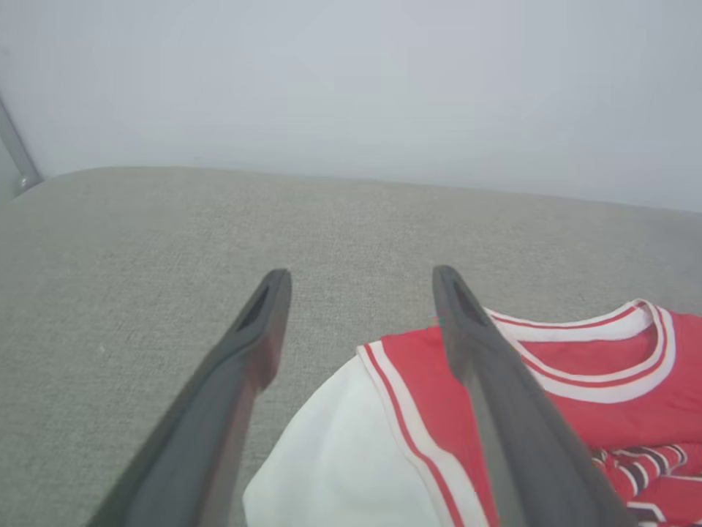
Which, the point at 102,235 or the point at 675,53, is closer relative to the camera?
the point at 102,235

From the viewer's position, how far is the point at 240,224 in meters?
0.34

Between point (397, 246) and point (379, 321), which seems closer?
point (379, 321)

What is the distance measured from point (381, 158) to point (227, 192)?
0.918ft

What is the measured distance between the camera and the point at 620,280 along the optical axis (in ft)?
1.01

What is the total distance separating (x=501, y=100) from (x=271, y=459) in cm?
54.2

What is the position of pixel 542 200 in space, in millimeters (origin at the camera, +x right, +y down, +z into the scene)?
(234, -78, 421)

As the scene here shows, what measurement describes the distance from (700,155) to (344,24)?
63.4cm

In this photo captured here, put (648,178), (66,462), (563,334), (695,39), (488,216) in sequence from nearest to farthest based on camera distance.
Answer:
(66,462) → (563,334) → (488,216) → (695,39) → (648,178)

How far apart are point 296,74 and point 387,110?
0.14 meters

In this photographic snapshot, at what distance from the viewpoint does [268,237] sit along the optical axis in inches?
12.89

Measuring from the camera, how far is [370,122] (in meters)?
0.55

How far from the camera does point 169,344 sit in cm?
24.1

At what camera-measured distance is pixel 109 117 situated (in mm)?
562

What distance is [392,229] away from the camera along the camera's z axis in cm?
34.7

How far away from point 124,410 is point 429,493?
0.569 feet

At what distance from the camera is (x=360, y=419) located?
20.9cm

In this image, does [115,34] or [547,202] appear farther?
[115,34]

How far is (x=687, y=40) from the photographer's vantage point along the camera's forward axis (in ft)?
1.46

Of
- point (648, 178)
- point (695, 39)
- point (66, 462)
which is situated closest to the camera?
point (66, 462)

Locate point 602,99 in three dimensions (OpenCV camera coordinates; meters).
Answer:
(0.383, -0.250, 0.504)

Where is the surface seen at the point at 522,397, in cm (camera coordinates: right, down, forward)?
(3.1, 2.5, 6.4)

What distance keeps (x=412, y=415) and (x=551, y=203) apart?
0.34 m
